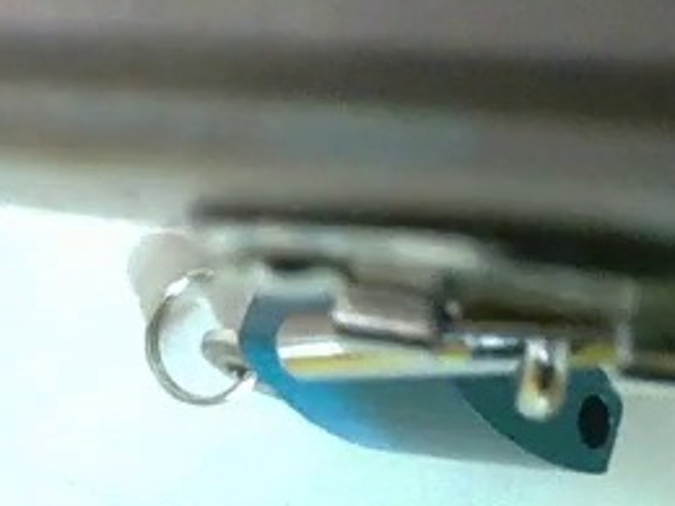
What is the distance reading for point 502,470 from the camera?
10.7 cm

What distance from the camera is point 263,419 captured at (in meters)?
0.113

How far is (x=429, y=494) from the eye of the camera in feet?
0.357

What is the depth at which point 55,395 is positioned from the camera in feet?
0.391

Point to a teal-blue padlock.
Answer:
(434,403)

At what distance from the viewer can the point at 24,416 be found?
0.394ft

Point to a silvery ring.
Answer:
(196, 346)

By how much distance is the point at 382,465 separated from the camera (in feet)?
0.362

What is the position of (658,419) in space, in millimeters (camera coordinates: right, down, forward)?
(32, 17, 104)

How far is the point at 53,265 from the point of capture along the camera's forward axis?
0.393ft

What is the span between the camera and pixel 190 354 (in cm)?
11.6
